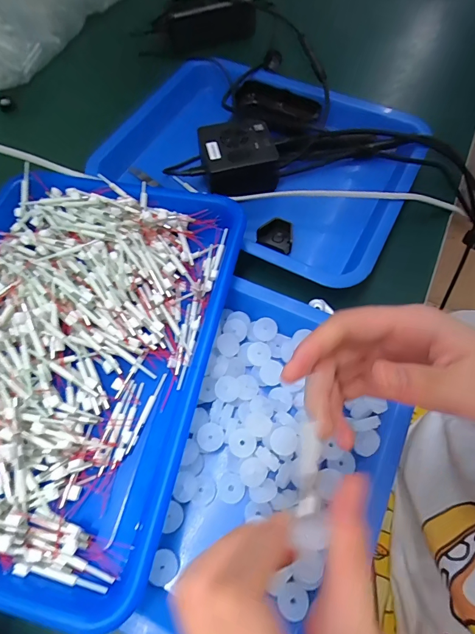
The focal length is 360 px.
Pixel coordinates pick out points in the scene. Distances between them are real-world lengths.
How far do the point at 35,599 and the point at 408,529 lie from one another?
0.363 m

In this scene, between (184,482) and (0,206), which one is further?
(0,206)

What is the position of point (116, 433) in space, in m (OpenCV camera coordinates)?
(-0.088, 0.084, 0.264)

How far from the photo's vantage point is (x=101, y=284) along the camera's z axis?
0.301 m

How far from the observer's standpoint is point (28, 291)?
305 mm

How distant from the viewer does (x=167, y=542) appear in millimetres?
265

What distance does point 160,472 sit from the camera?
26.5cm

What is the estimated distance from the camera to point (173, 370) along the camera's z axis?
292mm

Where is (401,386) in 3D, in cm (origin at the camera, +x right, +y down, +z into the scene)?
(6.9, 2.9, 15.3)

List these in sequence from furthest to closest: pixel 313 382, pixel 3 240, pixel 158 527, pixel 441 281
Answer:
pixel 441 281 → pixel 3 240 → pixel 158 527 → pixel 313 382

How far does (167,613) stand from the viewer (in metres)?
0.241

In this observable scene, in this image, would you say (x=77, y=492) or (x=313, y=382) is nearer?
(x=313, y=382)

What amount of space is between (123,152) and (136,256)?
0.736 feet

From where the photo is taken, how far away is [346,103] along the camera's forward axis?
1.447 ft

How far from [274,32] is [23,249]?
40.4 cm

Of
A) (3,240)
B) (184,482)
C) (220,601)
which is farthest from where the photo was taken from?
(3,240)

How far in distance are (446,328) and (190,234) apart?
0.756 ft

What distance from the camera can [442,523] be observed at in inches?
13.52

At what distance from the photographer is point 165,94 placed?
436mm

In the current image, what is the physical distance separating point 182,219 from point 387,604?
449 mm

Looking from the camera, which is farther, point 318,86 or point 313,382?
point 318,86

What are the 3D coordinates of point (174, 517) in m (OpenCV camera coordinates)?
(-0.047, 0.149, 0.270)

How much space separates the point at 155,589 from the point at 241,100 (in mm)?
524
